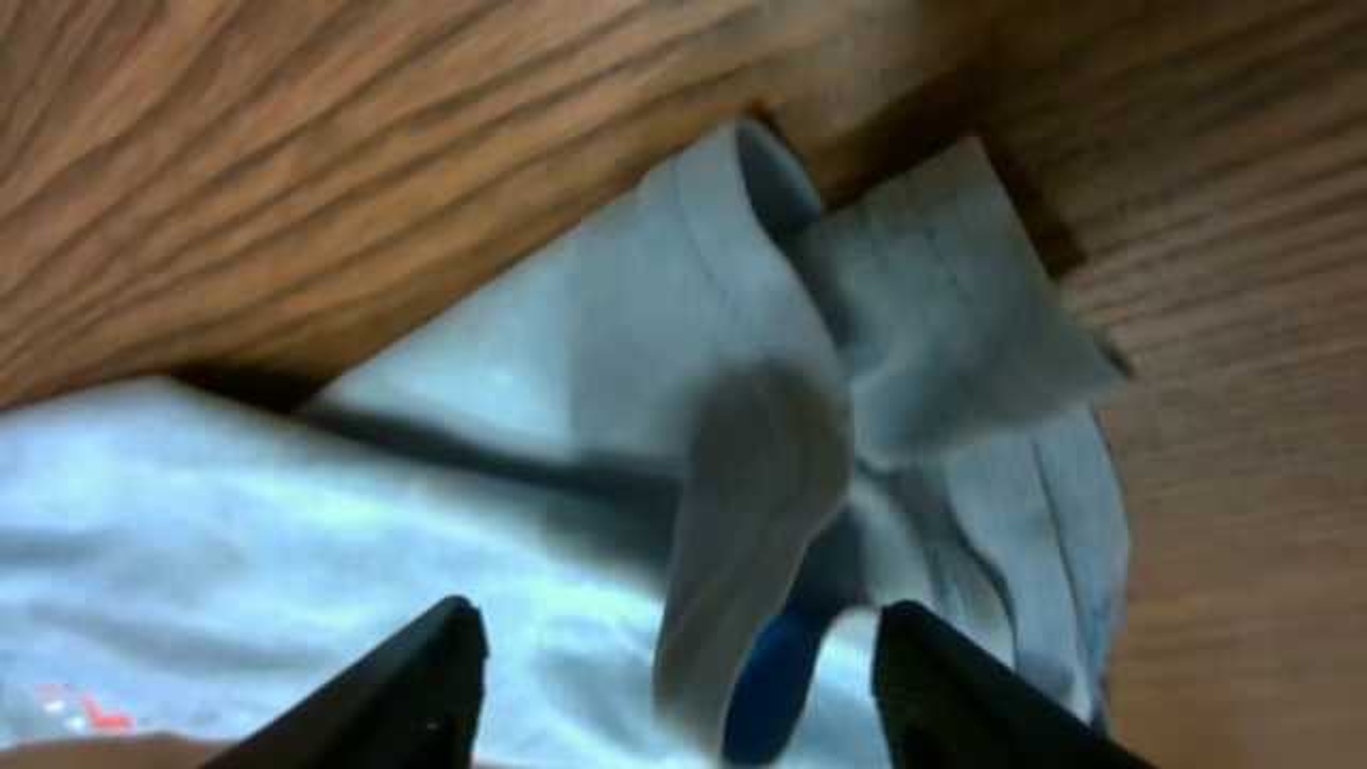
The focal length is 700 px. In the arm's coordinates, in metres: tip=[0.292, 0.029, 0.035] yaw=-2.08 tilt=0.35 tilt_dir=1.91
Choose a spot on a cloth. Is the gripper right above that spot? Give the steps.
Cloth: pixel (733, 434)
Spot straight below the gripper: (714, 497)
Error right in the picture ~ 0.002 m
Error up in the picture ~ 0.010 m
Picture right, in the arm's axes = (cos(yaw), sin(yaw)) = (cos(-2.08), sin(-2.08)) = (-0.487, -0.873)
Picture up, in the arm's axes = (-sin(yaw), cos(yaw)) = (0.873, -0.487)
Move = error right * picture right + error up * picture up = 0.002 * (-0.487, -0.873) + 0.010 * (0.873, -0.487) = (0.008, -0.007) m
New position = tip + move = (0.292, 0.029) + (0.008, -0.007) = (0.300, 0.022) m
Distance to move = sqrt(0.008**2 + (-0.007)**2) = 0.011 m
Lined up (within 0.02 m)? 0.011 < 0.02, so yes
